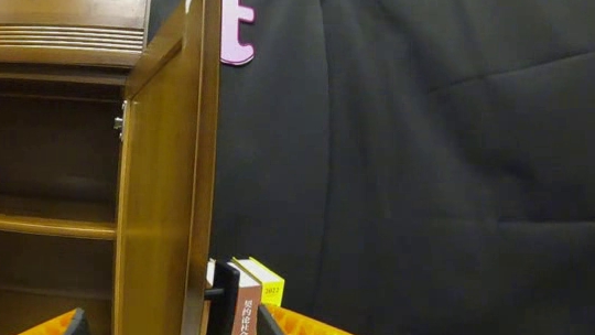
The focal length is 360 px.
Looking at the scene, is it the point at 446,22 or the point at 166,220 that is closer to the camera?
the point at 166,220

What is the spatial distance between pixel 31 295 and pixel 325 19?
1.410 m

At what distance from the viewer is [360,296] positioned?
1.038 m

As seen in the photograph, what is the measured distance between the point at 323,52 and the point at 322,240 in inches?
28.68

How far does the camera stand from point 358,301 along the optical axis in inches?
40.92

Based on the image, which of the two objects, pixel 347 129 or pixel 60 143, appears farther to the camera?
pixel 347 129

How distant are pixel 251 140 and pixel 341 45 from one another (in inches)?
20.63

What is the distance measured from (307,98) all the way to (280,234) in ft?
1.654

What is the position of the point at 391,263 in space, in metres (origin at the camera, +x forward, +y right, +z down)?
(0.982, 0.294, 0.310)

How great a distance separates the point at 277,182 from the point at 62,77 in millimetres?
797

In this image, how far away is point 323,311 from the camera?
1.129 metres

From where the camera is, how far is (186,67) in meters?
0.191

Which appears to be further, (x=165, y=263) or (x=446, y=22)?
(x=446, y=22)

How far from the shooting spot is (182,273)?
174mm

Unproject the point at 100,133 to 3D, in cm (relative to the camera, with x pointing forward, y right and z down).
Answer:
(69.5, -43.4, -8.4)

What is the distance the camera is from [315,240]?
1.166m

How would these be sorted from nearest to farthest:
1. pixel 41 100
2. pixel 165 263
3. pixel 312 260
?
pixel 165 263
pixel 41 100
pixel 312 260

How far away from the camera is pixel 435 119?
3.050 feet

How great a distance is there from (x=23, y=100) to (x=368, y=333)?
3.945 feet

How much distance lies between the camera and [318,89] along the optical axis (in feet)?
3.892

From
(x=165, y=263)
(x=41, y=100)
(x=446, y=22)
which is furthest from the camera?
(x=446, y=22)

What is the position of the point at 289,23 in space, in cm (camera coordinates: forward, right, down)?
(115.7, 0.3, -56.2)

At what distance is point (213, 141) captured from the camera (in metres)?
0.175
